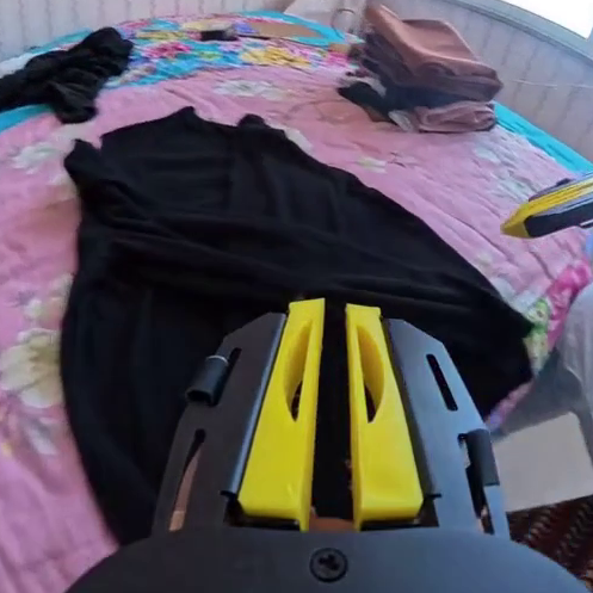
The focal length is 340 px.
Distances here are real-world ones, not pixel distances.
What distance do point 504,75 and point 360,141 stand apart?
1.452 m

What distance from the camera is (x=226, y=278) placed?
1.042ft

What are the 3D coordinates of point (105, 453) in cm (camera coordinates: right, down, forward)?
(-15.0, 11.8, 22.0)

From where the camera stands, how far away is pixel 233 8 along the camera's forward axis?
155.6cm

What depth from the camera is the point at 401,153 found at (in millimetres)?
572

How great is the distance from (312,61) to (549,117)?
121.7 cm

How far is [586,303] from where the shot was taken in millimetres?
405

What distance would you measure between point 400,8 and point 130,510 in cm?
248.3

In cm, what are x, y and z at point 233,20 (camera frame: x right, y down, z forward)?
(-35.3, -133.4, 130.8)

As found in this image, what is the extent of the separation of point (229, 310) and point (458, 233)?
13.20 inches

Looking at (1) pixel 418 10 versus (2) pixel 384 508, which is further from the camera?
(1) pixel 418 10

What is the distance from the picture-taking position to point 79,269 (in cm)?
32.2

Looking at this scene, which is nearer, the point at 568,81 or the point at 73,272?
the point at 73,272

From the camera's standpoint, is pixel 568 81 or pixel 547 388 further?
pixel 568 81

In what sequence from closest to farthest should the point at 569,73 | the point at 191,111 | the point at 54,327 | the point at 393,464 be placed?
1. the point at 393,464
2. the point at 54,327
3. the point at 191,111
4. the point at 569,73

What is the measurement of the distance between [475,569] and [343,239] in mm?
354

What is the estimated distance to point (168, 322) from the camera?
297 mm

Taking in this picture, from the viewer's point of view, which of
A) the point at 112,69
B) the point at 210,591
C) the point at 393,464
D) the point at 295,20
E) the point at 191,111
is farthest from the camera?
the point at 295,20

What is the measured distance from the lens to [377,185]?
0.482 metres

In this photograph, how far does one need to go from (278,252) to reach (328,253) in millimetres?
54

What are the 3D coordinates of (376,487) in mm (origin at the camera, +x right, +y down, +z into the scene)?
(16, 40, 61)

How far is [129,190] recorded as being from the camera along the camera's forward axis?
15.16 inches

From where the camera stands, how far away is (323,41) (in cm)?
118.6
